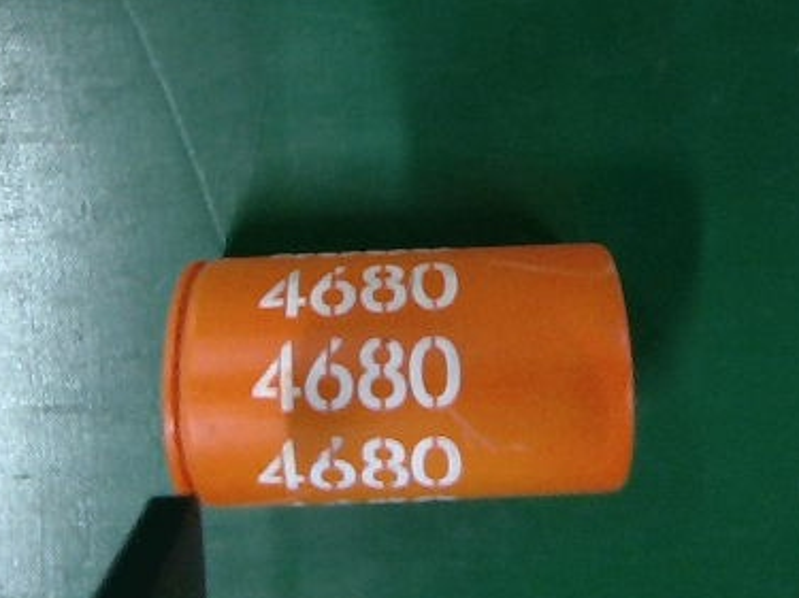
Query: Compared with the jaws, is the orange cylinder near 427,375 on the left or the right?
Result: Left
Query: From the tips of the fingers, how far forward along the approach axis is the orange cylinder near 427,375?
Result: 1.3 cm
